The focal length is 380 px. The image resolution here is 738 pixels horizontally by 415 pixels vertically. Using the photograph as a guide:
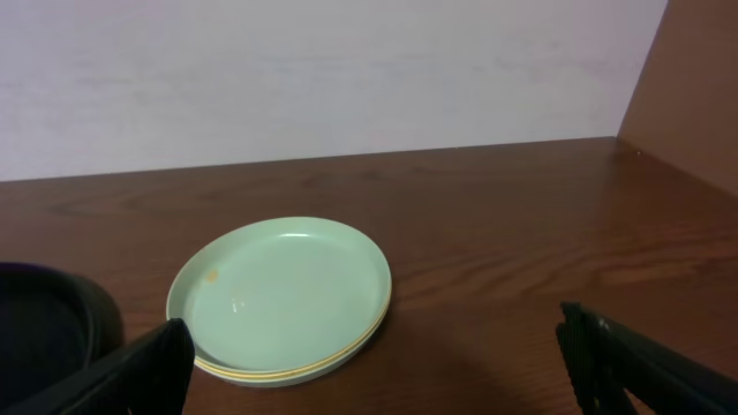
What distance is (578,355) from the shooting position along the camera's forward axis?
0.08 m

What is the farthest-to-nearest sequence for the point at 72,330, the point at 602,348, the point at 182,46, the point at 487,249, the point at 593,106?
the point at 593,106, the point at 182,46, the point at 487,249, the point at 72,330, the point at 602,348

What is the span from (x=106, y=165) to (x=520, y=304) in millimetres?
609

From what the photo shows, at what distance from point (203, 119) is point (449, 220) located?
389mm

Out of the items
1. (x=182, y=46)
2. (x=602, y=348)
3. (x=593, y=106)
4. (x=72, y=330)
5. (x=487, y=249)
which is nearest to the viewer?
(x=602, y=348)

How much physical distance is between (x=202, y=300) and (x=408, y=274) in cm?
19.1

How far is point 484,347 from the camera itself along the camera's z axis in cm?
29.2

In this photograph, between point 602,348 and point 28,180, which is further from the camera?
point 28,180

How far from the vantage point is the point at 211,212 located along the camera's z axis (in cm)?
47.3

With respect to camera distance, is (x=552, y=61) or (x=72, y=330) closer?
(x=72, y=330)

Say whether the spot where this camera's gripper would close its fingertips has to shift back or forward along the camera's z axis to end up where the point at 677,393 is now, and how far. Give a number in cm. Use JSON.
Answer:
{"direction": "back", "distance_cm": 3.7}

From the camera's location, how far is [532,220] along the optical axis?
17.46 inches

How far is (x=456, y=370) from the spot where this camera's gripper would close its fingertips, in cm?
21.2

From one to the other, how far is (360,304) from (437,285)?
79 millimetres

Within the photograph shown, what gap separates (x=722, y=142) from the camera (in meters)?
0.50

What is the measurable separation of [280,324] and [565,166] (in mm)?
482

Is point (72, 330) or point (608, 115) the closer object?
point (72, 330)

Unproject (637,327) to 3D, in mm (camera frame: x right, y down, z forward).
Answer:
(223, 100, 304)

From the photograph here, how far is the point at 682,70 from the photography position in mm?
549

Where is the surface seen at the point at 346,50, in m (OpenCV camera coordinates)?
(-0.028, -0.224, 0.537)

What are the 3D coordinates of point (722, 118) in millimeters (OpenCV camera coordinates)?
(479, -118, 498)

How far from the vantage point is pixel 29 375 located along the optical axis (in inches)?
10.87

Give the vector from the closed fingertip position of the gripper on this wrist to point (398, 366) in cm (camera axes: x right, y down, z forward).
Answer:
(2.5, 8.6, 18.6)

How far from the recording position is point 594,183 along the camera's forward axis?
519mm

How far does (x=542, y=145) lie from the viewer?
2.099ft

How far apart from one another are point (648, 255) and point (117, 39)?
2.259 ft

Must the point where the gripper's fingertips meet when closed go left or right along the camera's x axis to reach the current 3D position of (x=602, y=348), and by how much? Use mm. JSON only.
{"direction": "right", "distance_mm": 47}
